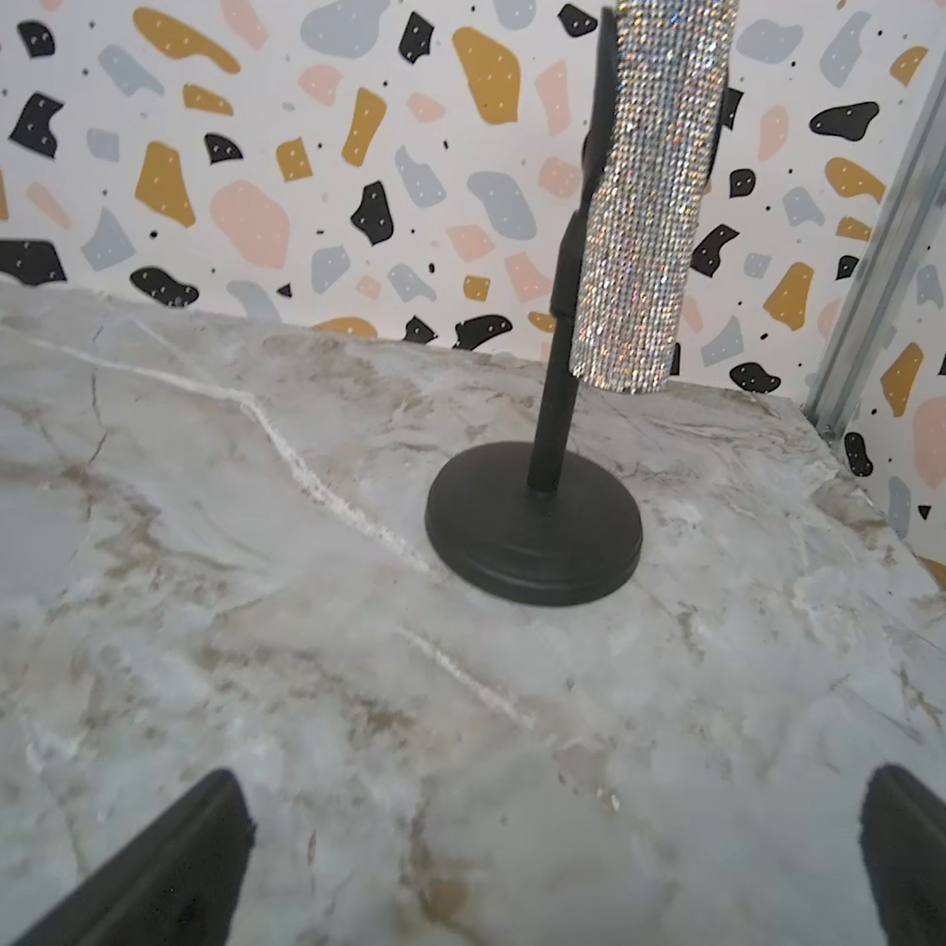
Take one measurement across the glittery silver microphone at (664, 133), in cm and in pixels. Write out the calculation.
Physical size ≈ 3.3 cm
Edges: (614, 125), (713, 142)
Size in the image = √((713 - 614)² + (142 - 125)²) = 100 px
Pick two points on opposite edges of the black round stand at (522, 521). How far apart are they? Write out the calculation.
Physical size ≈ 11.0 cm
Edges: (428, 500), (641, 549)
Size in the image = √((641 - 428)² + (549 - 500)²) = 219 px
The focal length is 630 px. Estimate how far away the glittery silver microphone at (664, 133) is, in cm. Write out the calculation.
Distance from the camera = focal length × physical size / size in the image = 630 × 3.3 / 100 = 20.8 cm
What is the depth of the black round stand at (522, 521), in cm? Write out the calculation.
Distance from the camera = focal length × physical size / size in the image = 630 × 11.0 / 219 = 31.6 cm
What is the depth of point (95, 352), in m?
0.397
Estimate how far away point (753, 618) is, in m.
0.310
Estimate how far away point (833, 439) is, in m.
0.579
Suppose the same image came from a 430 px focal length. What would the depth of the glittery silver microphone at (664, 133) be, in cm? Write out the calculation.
Distance from the camera = focal length × physical size / size in the image = 430 × 3.3 / 100 = 14.2 cm
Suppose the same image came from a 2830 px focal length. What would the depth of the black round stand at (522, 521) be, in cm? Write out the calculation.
Distance from the camera = focal length × physical size / size in the image = 2830 × 11.0 / 219 = 142.1 cm
